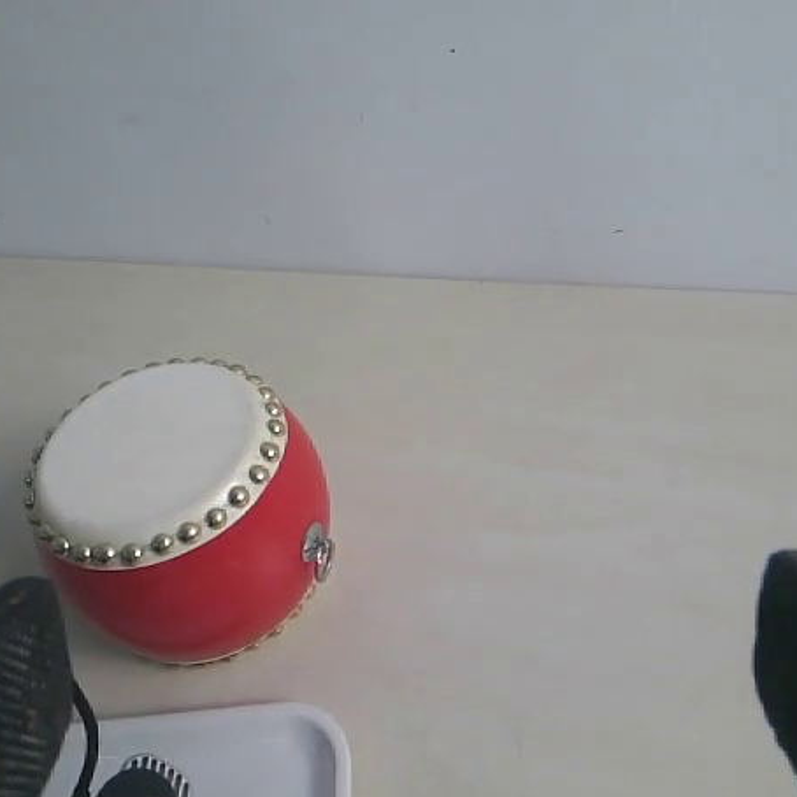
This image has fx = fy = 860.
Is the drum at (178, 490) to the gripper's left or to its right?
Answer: Left
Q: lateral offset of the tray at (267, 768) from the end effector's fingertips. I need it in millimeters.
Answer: Left: 57mm
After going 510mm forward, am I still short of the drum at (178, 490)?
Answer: No
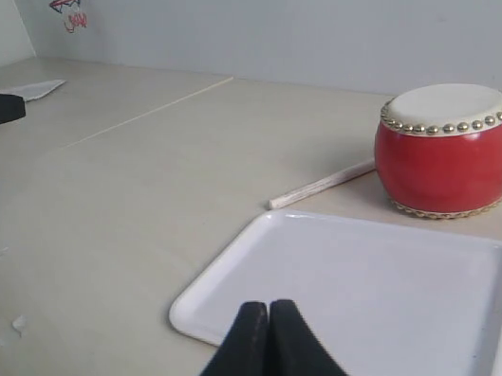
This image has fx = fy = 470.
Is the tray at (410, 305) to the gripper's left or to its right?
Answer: Right
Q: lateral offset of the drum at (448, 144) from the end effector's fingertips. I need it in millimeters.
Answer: Right: 173mm
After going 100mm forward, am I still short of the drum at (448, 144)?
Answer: Yes
